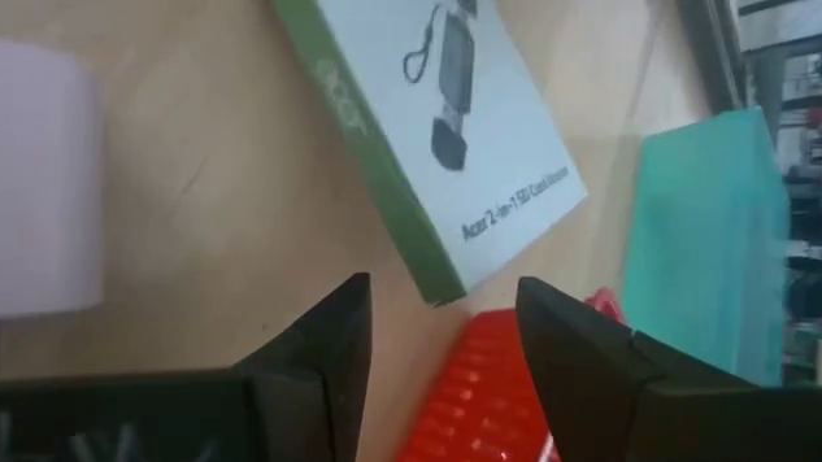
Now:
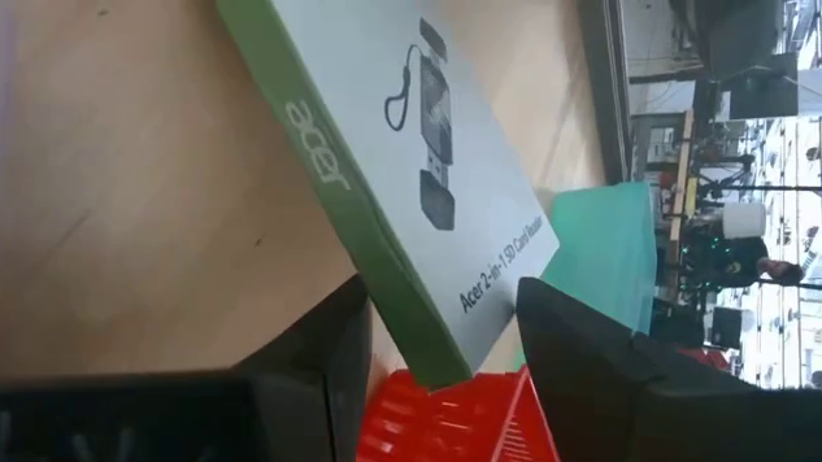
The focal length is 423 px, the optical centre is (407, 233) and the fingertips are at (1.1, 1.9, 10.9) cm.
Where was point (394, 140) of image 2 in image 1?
[410, 91]
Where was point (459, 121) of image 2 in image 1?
[481, 72]
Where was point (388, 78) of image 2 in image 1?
[409, 36]
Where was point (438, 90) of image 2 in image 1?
[462, 44]
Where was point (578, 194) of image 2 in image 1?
[671, 134]
